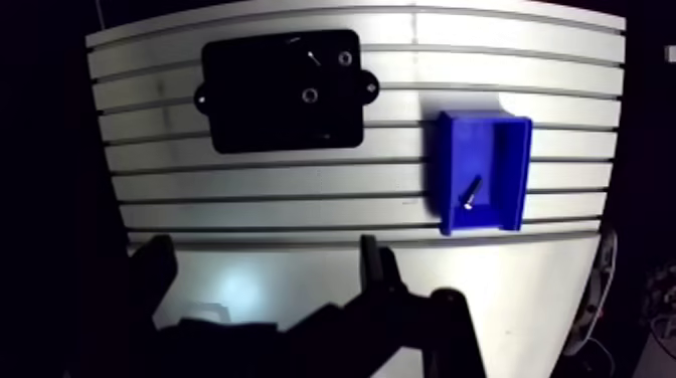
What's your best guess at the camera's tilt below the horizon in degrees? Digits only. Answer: 68
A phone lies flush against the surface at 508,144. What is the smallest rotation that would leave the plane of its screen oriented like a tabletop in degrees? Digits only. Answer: 82
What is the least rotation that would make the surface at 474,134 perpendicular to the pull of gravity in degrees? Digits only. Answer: 1
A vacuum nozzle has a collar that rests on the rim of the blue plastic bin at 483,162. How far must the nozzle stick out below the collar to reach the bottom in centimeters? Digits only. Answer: 7.0
